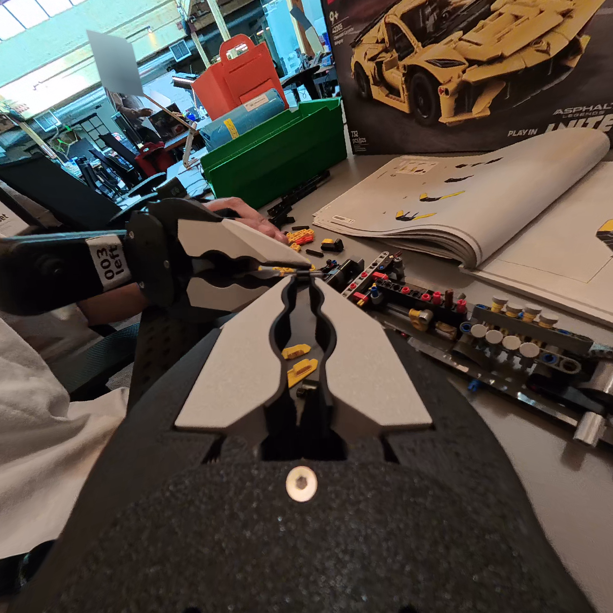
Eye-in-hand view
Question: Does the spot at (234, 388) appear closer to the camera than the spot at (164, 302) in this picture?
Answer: yes

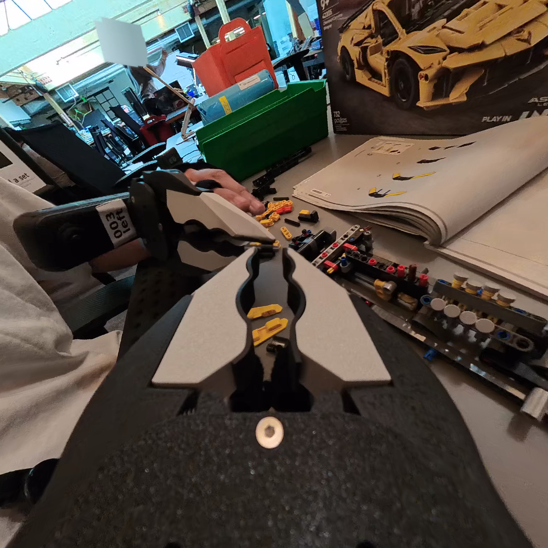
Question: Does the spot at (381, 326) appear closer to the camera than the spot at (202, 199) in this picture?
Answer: yes

